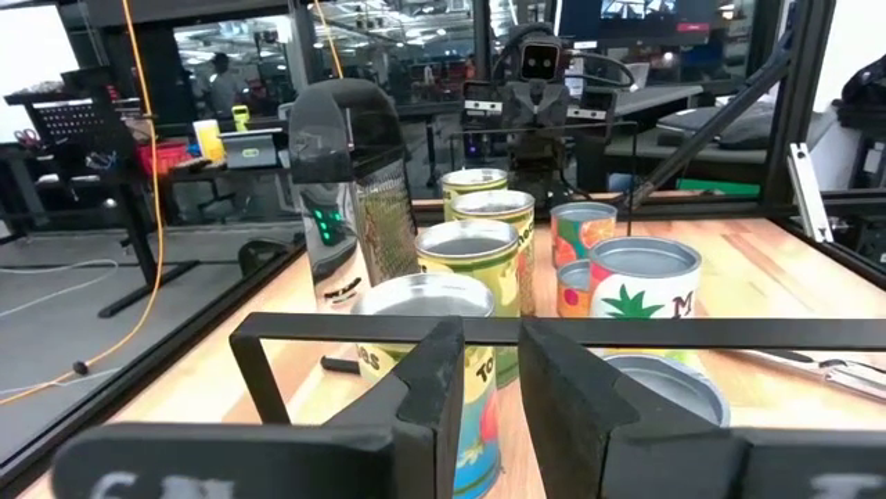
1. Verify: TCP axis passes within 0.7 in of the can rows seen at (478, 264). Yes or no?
no
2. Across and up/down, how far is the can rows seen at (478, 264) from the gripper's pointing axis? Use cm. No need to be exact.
right: 1 cm and down: 4 cm
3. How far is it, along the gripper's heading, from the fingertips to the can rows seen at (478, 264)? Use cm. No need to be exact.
15 cm
